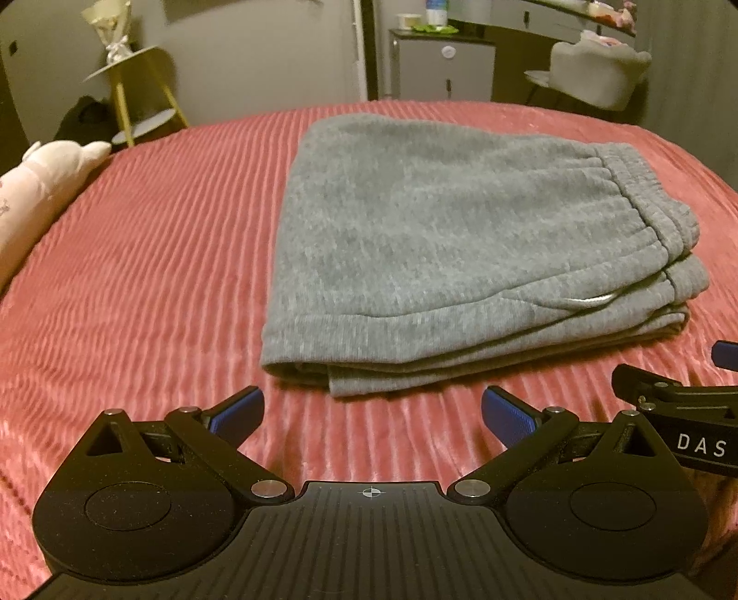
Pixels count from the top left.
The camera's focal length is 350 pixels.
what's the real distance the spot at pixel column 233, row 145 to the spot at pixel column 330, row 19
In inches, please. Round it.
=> 57
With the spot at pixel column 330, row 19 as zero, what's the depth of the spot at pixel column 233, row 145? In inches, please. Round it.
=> -33
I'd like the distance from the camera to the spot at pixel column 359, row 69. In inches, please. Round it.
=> 51
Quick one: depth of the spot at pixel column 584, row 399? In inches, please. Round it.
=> 8
